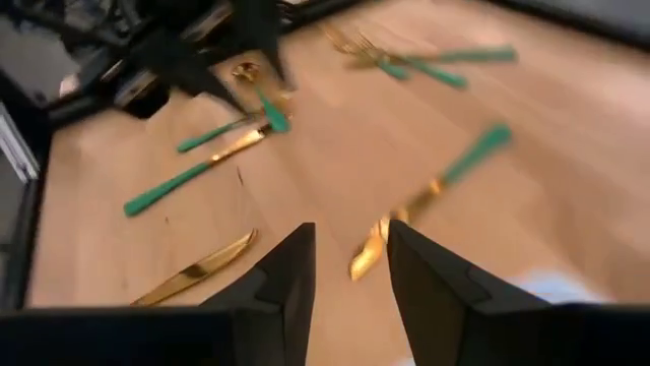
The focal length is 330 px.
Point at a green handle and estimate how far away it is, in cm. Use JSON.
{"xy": [145, 199], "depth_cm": 37.6}
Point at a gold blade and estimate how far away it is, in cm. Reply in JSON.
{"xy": [210, 264], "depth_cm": 30.5}
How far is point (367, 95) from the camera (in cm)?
43.2
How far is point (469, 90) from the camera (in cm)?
40.1
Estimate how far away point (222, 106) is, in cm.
47.7
